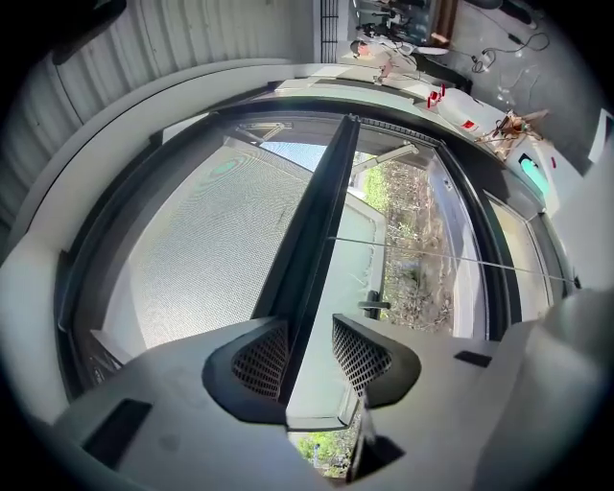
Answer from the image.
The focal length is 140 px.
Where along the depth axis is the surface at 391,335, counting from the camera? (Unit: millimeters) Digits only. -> 64
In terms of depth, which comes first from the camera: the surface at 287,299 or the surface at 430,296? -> surface at 287,299
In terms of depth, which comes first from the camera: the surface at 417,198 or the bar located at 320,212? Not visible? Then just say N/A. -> bar located at 320,212
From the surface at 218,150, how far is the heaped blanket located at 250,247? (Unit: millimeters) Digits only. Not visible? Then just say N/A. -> N/A
